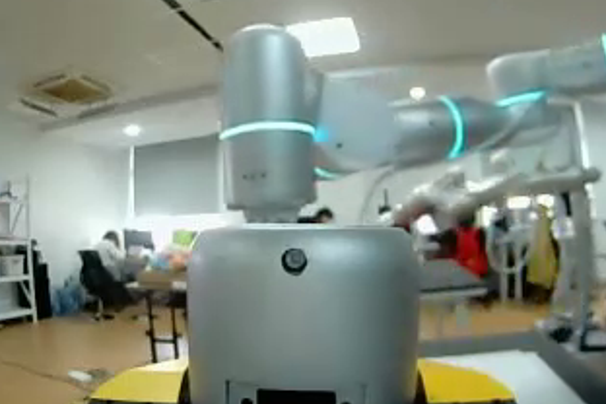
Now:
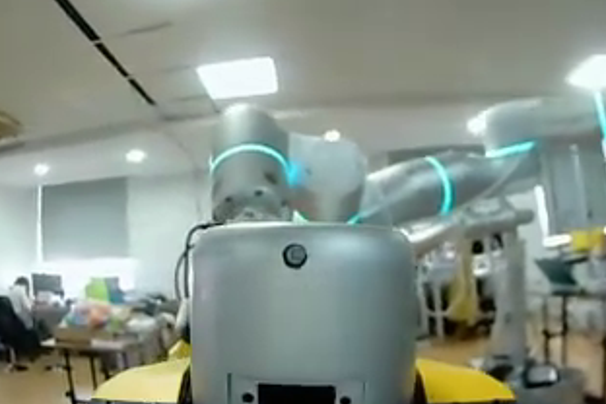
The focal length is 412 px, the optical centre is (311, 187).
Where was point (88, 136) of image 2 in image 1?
[176, 98]
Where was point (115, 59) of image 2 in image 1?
[198, 24]
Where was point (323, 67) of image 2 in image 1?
[401, 25]
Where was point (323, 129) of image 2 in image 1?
[408, 86]
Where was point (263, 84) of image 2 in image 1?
[346, 43]
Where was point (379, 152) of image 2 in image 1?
hidden
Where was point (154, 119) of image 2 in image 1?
hidden
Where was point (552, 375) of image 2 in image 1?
out of view
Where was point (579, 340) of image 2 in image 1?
out of view
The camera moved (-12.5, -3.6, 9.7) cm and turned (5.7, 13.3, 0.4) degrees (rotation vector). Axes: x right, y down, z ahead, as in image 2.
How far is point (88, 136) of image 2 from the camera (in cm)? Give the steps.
Same point in image 1: (176, 98)
Lens distortion: too large to triangulate
Depth ≈ 386.3 cm
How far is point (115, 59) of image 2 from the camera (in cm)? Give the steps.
Same point in image 1: (198, 24)
Lens distortion: too large to triangulate
Depth ≈ 270.1 cm
